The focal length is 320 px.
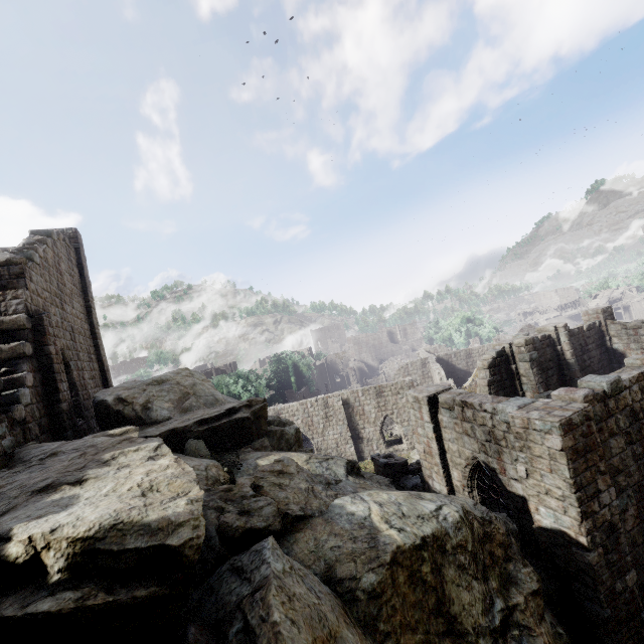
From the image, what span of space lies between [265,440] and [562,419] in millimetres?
10283

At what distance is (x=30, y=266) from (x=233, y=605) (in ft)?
45.0

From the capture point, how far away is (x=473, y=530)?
249 inches

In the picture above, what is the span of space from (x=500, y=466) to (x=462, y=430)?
1501mm

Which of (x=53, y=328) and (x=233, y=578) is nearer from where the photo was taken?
(x=233, y=578)

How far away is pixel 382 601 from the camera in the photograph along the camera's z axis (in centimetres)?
464

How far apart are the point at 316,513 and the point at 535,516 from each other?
611 centimetres

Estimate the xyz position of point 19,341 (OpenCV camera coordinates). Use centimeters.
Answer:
(-943, 61, 1004)

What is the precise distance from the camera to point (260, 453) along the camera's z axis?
1113cm

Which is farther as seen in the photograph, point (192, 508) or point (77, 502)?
point (77, 502)

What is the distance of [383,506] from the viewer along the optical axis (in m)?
6.31

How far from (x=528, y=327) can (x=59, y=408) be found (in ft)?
165

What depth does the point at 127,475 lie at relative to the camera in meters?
5.21

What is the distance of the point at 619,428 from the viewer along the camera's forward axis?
8.55m

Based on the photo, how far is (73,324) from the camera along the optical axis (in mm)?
16172

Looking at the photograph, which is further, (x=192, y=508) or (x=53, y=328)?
(x=53, y=328)

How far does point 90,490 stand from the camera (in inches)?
192

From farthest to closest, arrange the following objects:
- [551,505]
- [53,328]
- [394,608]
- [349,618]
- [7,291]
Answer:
[53,328]
[7,291]
[551,505]
[394,608]
[349,618]

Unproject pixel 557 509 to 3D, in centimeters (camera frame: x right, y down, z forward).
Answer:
(570, 454, 778)

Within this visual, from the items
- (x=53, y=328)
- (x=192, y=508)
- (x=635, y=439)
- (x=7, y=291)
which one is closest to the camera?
(x=192, y=508)

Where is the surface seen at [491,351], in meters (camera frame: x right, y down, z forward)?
(10.44, 1.83, 19.83)

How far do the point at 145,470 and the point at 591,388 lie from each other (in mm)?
10884

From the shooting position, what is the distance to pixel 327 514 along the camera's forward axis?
6418 mm
